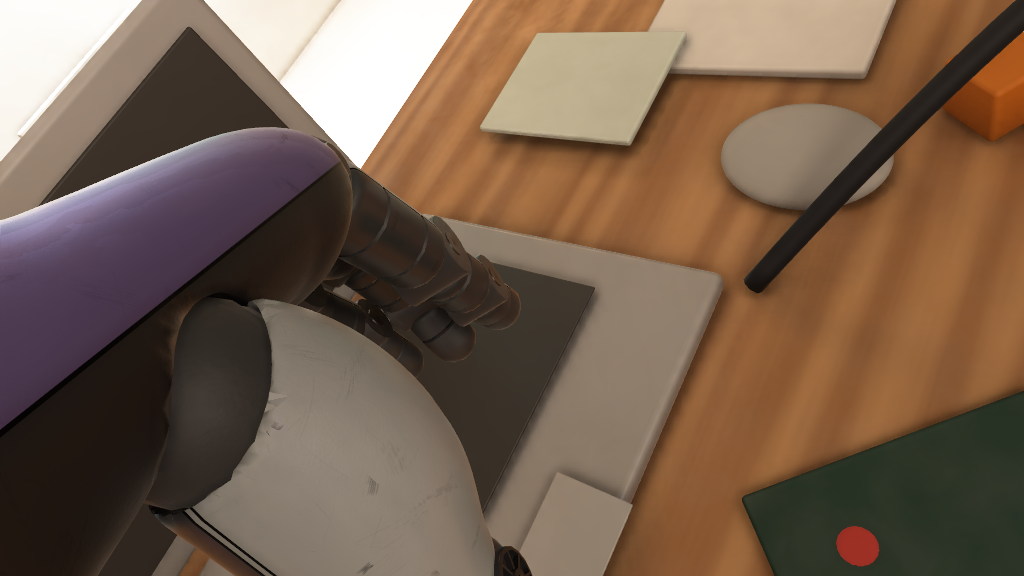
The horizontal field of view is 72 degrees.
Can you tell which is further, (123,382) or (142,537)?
(142,537)

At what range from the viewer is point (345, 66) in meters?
2.557

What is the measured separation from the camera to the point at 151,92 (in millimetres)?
492

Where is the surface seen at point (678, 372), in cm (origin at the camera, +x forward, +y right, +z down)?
(49.8, 11.9, 6.0)

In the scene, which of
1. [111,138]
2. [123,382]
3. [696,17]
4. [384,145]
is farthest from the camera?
[384,145]

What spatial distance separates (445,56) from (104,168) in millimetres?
486

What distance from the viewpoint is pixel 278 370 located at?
0.123m

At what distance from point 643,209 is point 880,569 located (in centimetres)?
32.7

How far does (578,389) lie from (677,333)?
84 millimetres

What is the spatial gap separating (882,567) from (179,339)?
408mm

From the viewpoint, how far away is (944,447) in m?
0.409

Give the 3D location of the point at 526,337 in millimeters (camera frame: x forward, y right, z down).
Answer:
(561, 12, 40)

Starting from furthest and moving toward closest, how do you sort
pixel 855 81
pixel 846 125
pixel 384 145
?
1. pixel 384 145
2. pixel 855 81
3. pixel 846 125

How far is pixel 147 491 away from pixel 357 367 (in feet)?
0.132

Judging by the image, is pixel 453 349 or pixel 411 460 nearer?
pixel 411 460

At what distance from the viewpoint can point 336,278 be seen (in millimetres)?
299

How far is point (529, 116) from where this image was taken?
0.710 meters

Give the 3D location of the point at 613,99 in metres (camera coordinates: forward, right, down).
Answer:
(0.669, 0.097, -0.180)

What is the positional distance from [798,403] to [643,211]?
0.708 ft

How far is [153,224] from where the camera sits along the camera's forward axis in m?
0.125

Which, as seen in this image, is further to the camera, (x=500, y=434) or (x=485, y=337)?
(x=485, y=337)

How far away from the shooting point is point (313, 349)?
12.9 centimetres

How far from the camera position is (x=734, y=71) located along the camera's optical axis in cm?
63.7
